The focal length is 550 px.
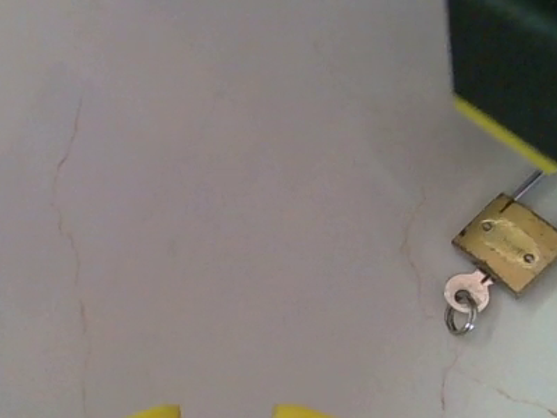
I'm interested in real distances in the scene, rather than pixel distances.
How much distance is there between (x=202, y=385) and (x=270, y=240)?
0.234ft

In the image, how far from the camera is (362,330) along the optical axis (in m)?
0.22

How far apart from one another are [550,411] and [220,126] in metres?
0.19

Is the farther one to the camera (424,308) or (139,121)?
(139,121)

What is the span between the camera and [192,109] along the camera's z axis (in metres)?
0.30

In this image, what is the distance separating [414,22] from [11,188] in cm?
25.2

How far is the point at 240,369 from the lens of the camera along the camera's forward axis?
0.766 ft

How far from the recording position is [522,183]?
0.720 ft

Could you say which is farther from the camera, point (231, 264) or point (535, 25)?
point (231, 264)

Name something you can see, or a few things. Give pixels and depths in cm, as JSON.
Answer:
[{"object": "brass padlock", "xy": [511, 243], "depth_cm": 20.2}, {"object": "key", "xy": [463, 300], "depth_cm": 21.2}]

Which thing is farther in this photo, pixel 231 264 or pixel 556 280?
pixel 231 264

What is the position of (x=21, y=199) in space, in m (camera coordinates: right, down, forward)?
(-0.160, -0.006, 0.326)

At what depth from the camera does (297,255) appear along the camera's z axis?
0.24 meters

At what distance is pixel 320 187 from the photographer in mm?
251

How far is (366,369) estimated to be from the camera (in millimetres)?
215

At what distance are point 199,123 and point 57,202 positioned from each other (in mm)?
100

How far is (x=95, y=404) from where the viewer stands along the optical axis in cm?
25.4

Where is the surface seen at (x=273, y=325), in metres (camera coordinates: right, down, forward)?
(-0.002, 0.050, 0.235)
